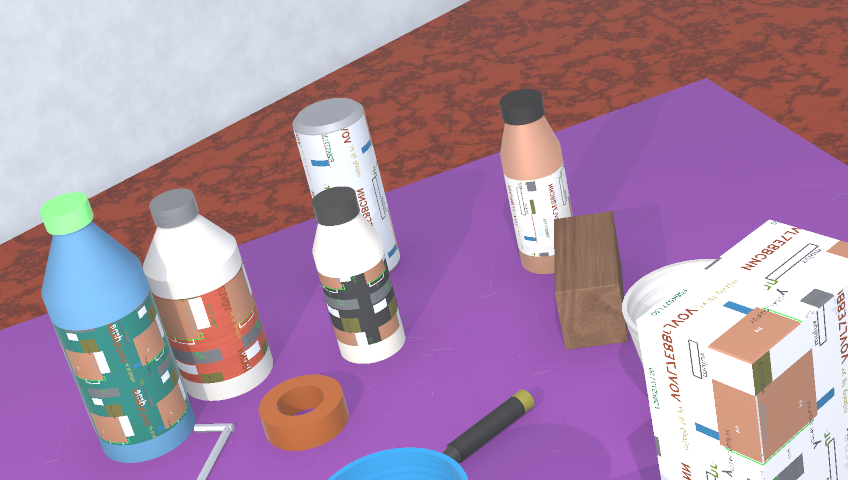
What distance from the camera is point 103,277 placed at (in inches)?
35.24

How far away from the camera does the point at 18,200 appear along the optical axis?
3227mm

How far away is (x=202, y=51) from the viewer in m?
3.431

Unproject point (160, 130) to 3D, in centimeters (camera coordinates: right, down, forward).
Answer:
(-62.2, -25.8, 341.5)

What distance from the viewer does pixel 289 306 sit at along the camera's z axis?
108.5 centimetres

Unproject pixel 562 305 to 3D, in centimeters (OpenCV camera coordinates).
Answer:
(9.1, 4.3, 94.6)

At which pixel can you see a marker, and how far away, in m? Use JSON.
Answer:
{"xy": [489, 426], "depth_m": 0.891}

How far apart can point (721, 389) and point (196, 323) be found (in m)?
0.418

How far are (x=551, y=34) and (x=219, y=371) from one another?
2.738 meters

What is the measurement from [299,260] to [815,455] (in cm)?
53.8

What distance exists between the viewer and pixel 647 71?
3316mm

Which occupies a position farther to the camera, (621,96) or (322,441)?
(621,96)

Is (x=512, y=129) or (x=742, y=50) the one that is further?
(x=742, y=50)

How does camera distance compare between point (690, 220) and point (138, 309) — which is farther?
point (690, 220)

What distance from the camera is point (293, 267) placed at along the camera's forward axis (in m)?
1.135

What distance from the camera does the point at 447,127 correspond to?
3.277 m

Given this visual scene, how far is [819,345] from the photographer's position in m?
0.672

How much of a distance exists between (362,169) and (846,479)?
1.466 ft
